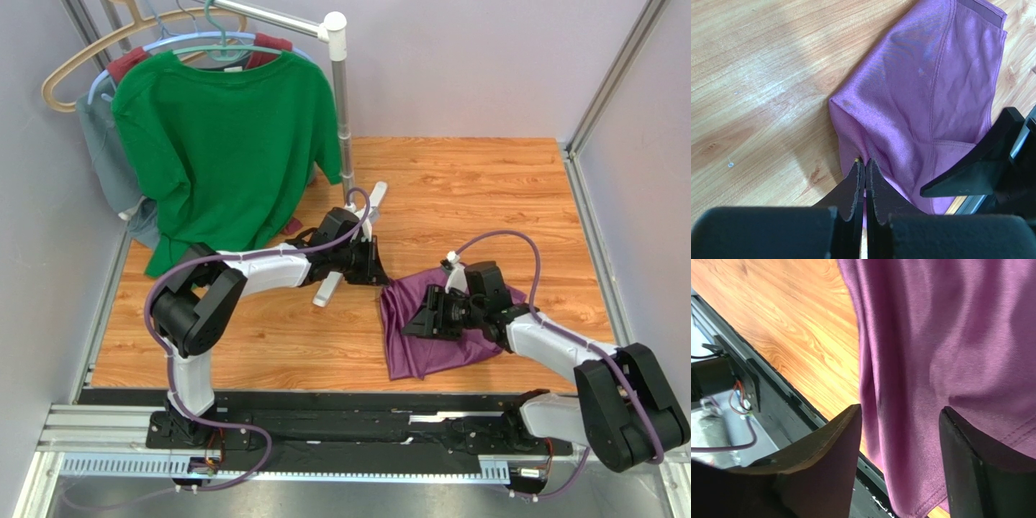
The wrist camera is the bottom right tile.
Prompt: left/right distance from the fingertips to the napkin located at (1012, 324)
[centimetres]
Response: Around 5.0 cm to the right.

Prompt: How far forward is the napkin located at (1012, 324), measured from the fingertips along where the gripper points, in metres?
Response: About 0.013 m, forward only.

